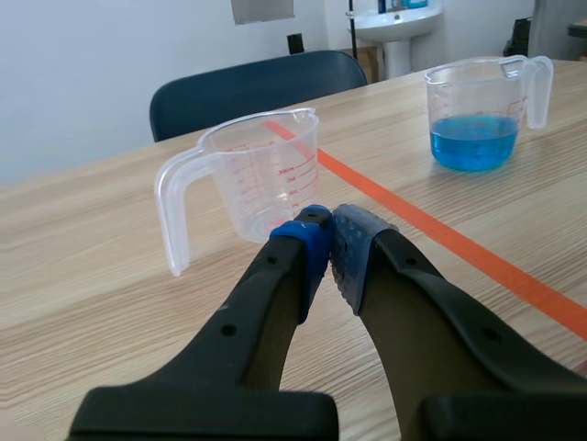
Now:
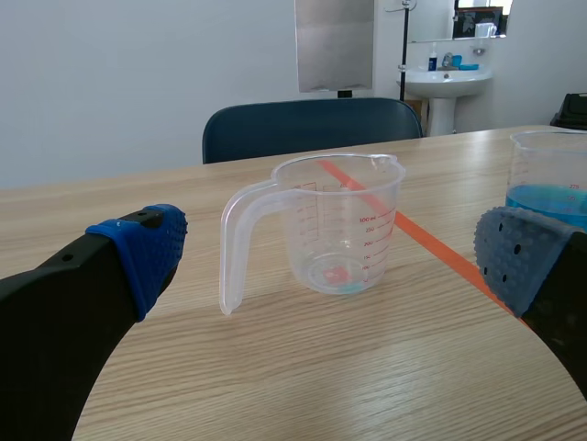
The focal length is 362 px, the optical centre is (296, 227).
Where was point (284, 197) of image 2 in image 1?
[207, 161]
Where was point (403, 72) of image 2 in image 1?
[351, 19]
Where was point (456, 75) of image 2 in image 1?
[406, 15]
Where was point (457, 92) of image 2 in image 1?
[409, 32]
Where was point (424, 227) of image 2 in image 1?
[360, 171]
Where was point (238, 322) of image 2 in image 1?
[188, 282]
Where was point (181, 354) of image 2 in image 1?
[138, 316]
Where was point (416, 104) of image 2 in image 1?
[371, 50]
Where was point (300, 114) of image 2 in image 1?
[243, 78]
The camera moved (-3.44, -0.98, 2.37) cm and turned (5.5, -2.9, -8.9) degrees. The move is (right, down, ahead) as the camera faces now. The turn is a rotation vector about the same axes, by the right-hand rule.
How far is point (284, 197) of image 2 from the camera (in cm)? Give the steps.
Same point in image 1: (207, 161)
Lens distortion: small
Corrected for the turn = (207, 161) rotated by (-5.5, 2.9, 8.9) degrees = (236, 186)
Disparity in x = 236 − 284 = -48 px
Pixels from centre = 236 − 296 = -60 px
Depth = (focal length × move right − pixels from centre × move ahead) ÷ disparity = (362 × (-3.44) − (-60) × 2.37) ÷ (-48) = (-1245.28 − (-142.2)) ÷ (-48) = -1103.08 ÷ (-48) = 23.0 cm
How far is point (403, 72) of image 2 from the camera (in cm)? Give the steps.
Same point in image 1: (351, 19)
Lens distortion: small
Corrected for the turn = (351, 19) rotated by (-5.5, 2.9, 8.9) degrees = (395, 73)
Disparity in x = 395 − 403 = -8 px, too small to triangulate
Depth ≈ 183.2 cm
